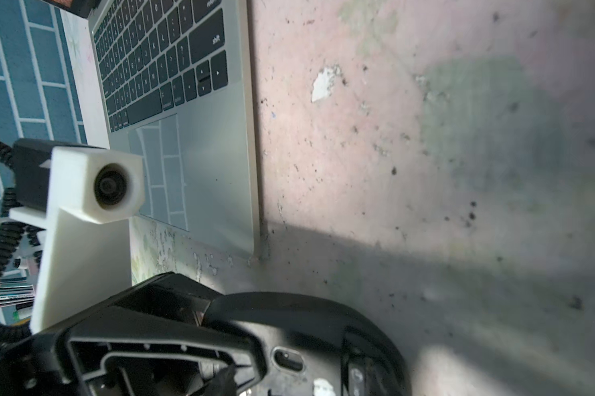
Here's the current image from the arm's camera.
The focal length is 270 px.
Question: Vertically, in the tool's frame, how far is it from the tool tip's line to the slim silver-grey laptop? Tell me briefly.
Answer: 120 millimeters up in the tool frame.

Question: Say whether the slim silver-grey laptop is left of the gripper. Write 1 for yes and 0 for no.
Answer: 1

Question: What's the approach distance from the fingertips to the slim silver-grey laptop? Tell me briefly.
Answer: Looks like 162 millimeters.

